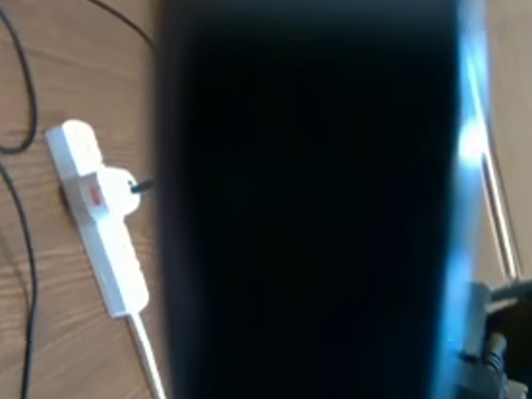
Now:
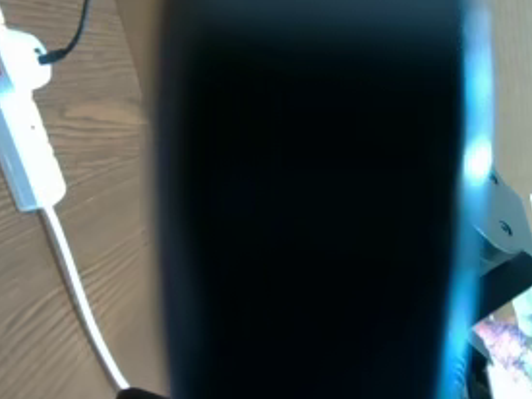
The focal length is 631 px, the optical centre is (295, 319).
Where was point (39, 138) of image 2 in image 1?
[128, 254]
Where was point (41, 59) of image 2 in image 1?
[133, 189]
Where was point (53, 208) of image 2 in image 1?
[138, 313]
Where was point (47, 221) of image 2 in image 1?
[133, 326]
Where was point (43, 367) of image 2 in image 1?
out of view
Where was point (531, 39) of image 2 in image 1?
out of view
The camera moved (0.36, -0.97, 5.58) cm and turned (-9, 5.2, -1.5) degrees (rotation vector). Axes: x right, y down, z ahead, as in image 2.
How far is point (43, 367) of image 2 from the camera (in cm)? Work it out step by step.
Same point in image 1: out of view, so can't triangulate
Depth by eye ≈ 58.2 cm
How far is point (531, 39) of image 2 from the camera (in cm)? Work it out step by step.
Same point in image 1: out of view, so can't triangulate
Depth by eye ≈ 83.7 cm
